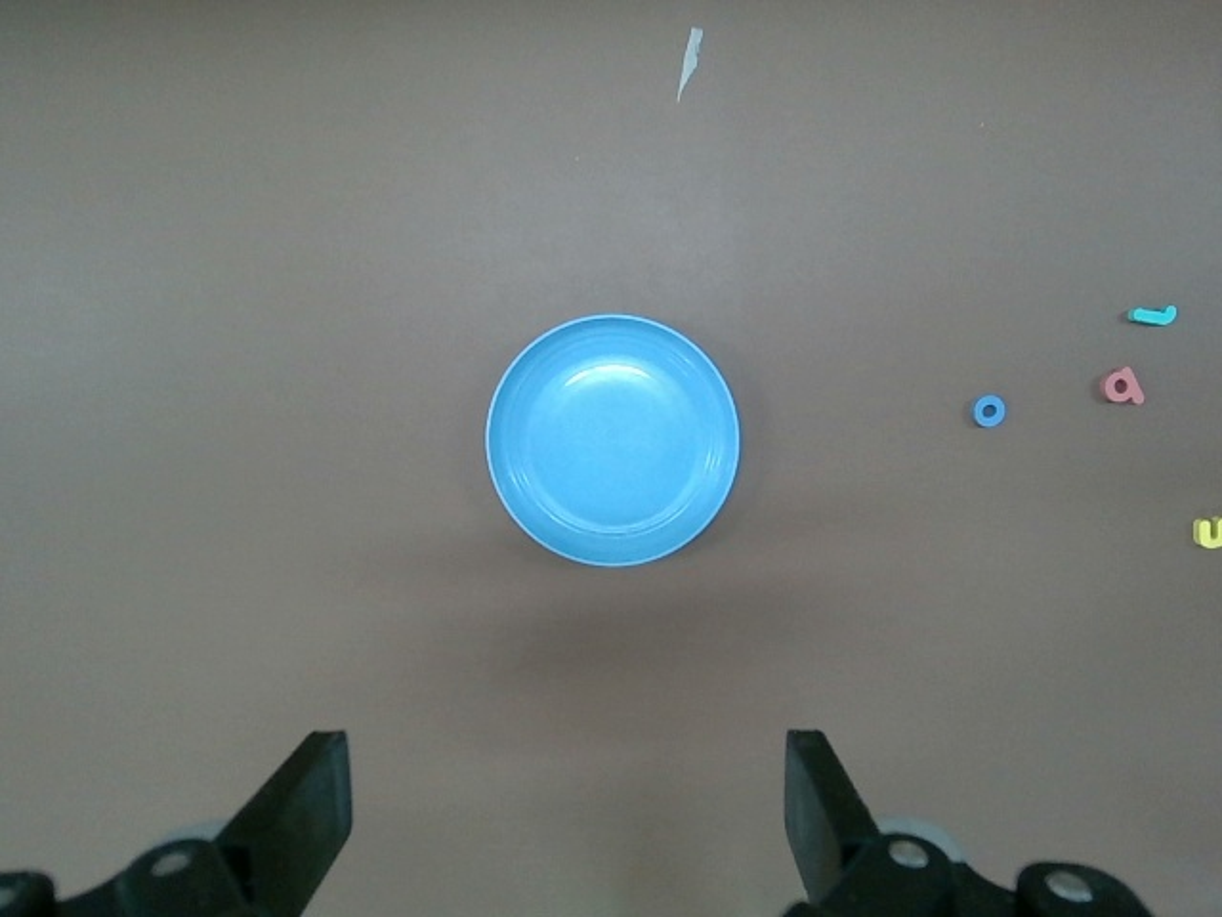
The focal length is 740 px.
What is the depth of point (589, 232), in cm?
57.6
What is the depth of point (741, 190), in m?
0.569
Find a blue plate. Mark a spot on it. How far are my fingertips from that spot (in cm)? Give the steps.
Where the fingertips would meet: at (570, 746), depth ≈ 16.4 cm
Blue plate: at (613, 421), depth ≈ 58.9 cm
Ahead = object depth - fingertip depth = 58.9 - 16.4 = 42.5 cm
Right of the fingertips ≈ 0.8 cm
Down from the fingertips ≈ -9.8 cm
Straight-line distance = √(ahead² + right² + down²) = √(42.5² + 0.8² + (-9.8)²) = 43.6 cm
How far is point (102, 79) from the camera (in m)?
0.565
